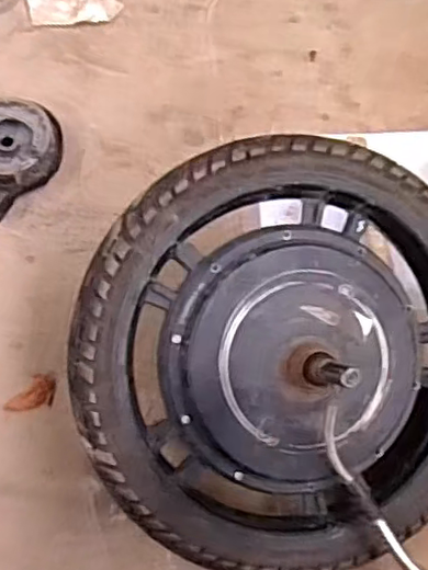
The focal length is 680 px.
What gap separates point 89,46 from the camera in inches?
35.54

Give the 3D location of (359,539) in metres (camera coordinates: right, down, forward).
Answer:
(0.127, 0.225, 0.596)

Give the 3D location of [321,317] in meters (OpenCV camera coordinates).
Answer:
(0.088, 0.028, 0.573)

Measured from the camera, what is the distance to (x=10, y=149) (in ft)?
2.606

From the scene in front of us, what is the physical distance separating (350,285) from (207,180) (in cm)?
15.0

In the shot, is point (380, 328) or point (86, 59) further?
point (86, 59)

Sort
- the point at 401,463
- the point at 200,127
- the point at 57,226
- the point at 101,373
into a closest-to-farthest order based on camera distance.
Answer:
the point at 101,373, the point at 401,463, the point at 57,226, the point at 200,127

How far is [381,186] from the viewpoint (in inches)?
23.49

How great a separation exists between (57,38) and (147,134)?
0.200m

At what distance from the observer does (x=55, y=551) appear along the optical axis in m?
0.630

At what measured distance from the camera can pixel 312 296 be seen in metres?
0.575

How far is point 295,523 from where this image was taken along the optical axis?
1.952ft

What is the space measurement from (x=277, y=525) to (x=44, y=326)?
1.039ft

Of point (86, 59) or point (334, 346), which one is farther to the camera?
point (86, 59)

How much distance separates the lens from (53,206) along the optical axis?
0.792 metres

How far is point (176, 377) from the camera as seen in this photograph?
564mm

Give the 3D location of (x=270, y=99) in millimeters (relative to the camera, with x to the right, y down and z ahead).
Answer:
(70, -235, 886)

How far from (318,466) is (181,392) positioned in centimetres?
13.5

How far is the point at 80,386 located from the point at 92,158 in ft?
1.215

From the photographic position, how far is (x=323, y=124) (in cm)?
87.5

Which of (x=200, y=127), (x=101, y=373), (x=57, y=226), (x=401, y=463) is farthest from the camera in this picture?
(x=200, y=127)

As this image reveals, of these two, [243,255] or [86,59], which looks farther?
[86,59]

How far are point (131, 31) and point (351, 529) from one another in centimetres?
68.2
